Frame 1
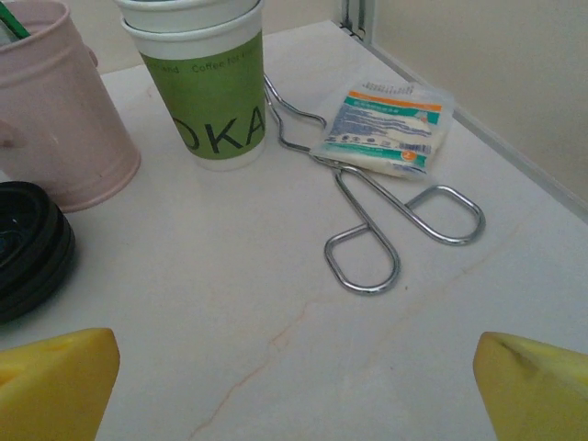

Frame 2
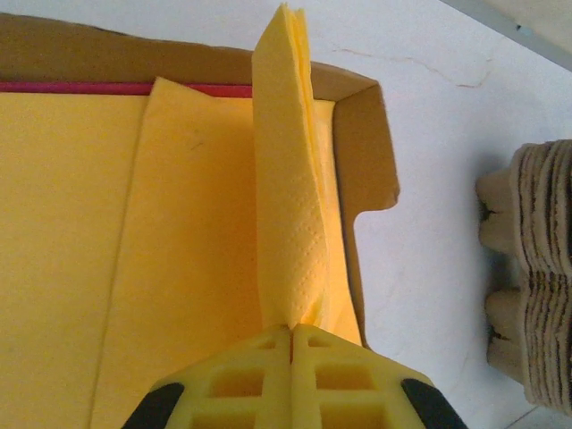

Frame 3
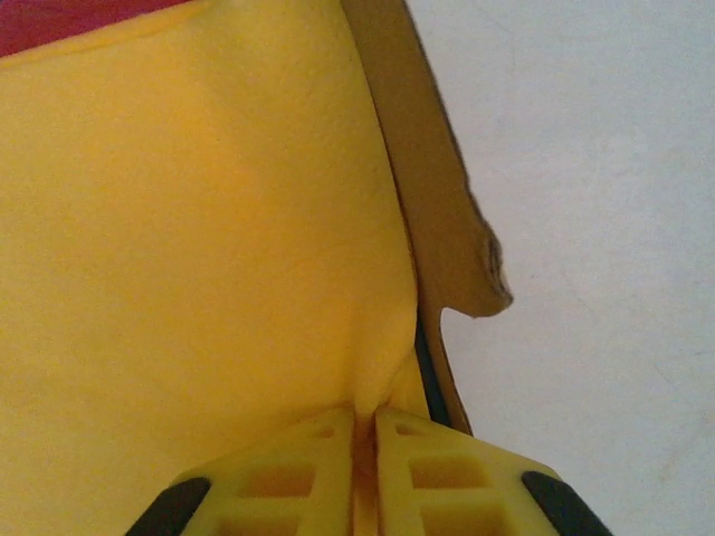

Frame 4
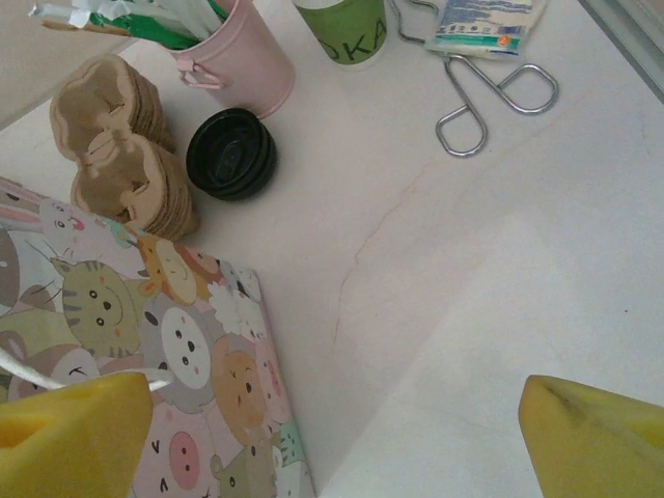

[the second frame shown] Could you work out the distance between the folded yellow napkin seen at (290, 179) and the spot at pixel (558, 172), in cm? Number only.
23.7
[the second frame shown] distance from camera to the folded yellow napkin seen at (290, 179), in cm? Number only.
10.1
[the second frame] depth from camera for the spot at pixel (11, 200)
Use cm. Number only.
11.8
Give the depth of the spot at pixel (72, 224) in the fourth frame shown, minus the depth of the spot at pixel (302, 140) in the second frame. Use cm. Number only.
10.9
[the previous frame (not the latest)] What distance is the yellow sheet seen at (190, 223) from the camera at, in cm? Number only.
8.3
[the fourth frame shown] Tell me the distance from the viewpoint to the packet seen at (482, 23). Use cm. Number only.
37.1
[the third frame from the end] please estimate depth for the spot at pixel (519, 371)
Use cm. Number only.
28.0
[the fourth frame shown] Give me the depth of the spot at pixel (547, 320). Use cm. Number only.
30.6
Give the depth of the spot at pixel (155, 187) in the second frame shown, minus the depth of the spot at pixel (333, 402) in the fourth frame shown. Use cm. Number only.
-20.0
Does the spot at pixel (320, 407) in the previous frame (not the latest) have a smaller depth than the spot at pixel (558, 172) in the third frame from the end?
Yes
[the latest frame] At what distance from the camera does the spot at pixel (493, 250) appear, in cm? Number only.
33.1
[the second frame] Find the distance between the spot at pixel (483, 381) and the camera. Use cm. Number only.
31.5
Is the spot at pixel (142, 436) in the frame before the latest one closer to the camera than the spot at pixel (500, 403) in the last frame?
Yes
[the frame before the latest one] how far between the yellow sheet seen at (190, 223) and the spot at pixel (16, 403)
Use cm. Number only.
4.8
